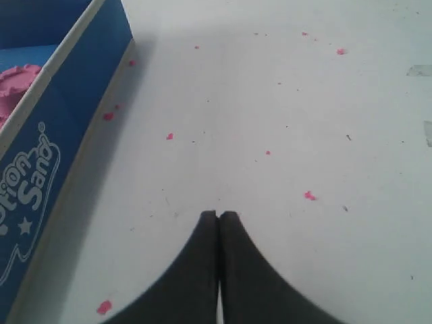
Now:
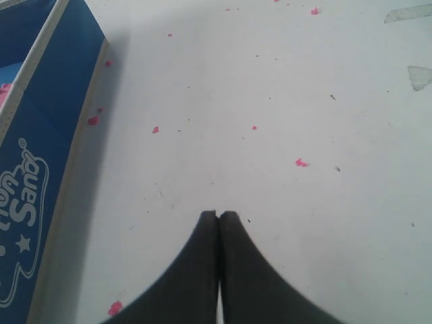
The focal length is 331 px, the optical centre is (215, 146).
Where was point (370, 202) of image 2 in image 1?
[373, 247]
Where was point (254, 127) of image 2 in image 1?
[267, 152]
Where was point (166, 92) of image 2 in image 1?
[185, 101]
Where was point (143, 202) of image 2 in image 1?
[147, 205]
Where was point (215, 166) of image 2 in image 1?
[224, 183]
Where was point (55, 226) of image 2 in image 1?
[56, 214]
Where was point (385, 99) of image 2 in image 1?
[399, 149]
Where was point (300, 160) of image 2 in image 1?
[309, 193]
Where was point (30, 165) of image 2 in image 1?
[44, 149]
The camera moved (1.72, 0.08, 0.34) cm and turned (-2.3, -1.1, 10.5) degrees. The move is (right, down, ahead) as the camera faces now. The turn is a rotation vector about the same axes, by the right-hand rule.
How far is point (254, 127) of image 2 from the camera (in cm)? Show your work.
Same point in image 1: (267, 152)
Lens distortion: small
Without the rotation = (267, 152) rotated by (2.3, 1.1, -10.5) degrees = (273, 129)
Shift in x = 273 − 254 = 19 px
Pixels from centre = 273 − 215 = 58 px
Depth = (focal length × move right − pixels from centre × move ahead) / shift = (331 × 1.72 − 58 × 0.34) / 19 = (569.32 − 19.72) / 19 = 549.6 / 19 = 28.9 cm
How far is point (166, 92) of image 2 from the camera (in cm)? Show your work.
Same point in image 1: (185, 101)
Lens distortion: small
Without the rotation = (185, 101) rotated by (2.3, 1.1, -10.5) degrees = (182, 93)
Shift in x = 182 − 166 = 16 px
Pixels from centre = 182 − 215 = -33 px
Depth = (focal length × move right − pixels from centre × move ahead) / shift = (331 × 1.72 − (-33) × 0.34) / 16 = (569.32 − (-11.22)) / 16 = 580.54 / 16 = 36.3 cm
